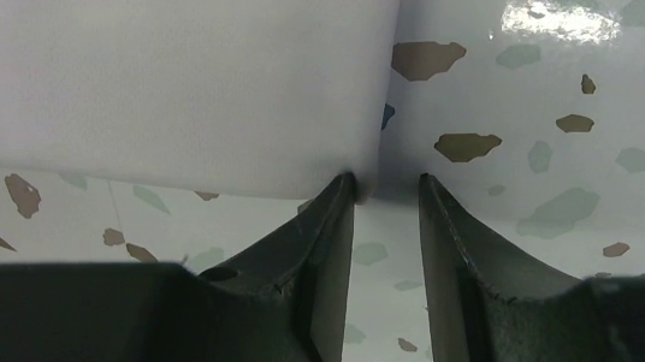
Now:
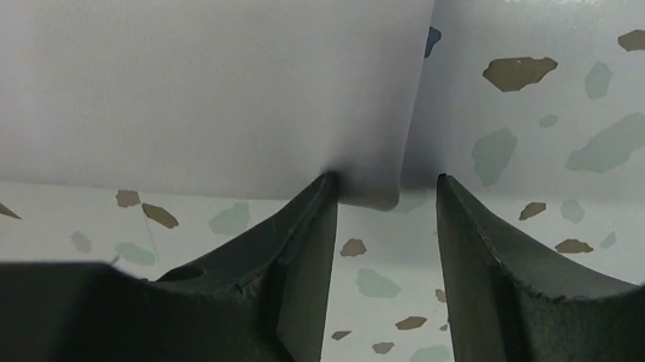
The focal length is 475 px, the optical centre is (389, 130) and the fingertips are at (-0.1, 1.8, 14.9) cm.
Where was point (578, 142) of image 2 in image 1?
[525, 210]
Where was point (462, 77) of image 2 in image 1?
[415, 148]
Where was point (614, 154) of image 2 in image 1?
[559, 223]
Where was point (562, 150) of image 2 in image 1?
[511, 217]
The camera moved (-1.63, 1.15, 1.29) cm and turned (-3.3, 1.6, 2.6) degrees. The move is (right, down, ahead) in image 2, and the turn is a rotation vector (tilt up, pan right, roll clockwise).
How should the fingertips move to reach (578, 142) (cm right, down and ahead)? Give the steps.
In image 1: (525, 210)
Lens distortion: small
With the camera's turn undone = (525, 210) rotated by (3.3, -1.6, -2.6) degrees = (513, 176)
Disparity in x = 513 - 578 = -65 px
Pixels from centre = 513 - 389 = 124 px
Depth = (focal length × move right - pixels from centre × move ahead) / disparity = (475 × (-1.63) - 124 × 1.29) / (-65) = (-774.25 - 159.96) / (-65) = -934.21 / (-65) = 14.4 cm
Right of the camera = (x - centre x) × depth / focal length = (578 - 389) × 14.4 / 475 = 5.7 cm
Down from the camera = (y - centre y) × depth / focal length = (142 - 130) × 14.4 / 475 = 0.4 cm
Offset = (right, down, depth) - fingertips = (5.7, 0.4, 14.4) - (-0.1, 1.8, 14.9) = (5.8, -1.4, -0.5) cm
If I closed now, would that point be between the fingertips? no
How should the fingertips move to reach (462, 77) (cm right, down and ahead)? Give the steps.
In image 1: (415, 148)
Lens distortion: small
With the camera's turn undone = (415, 148) rotated by (3.3, -1.6, -2.6) degrees = (402, 120)
Disparity in x = 402 - 462 = -60 px
Pixels from centre = 402 - 389 = 13 px
Depth = (focal length × move right - pixels from centre × move ahead) / disparity = (475 × (-1.63) - 13 × 1.29) / (-60) = (-774.25 - 16.77) / (-60) = -791.02 / (-60) = 13.2 cm
Right of the camera = (x - centre x) × depth / focal length = (462 - 389) × 13.2 / 475 = 2.0 cm
Down from the camera = (y - centre y) × depth / focal length = (77 - 130) × 13.2 / 475 = -1.5 cm
Offset = (right, down, depth) - fingertips = (2.0, -1.5, 13.2) - (-0.1, 1.8, 14.9) = (2.1, -3.3, -1.7) cm
If I closed now, would that point be between the fingertips? no
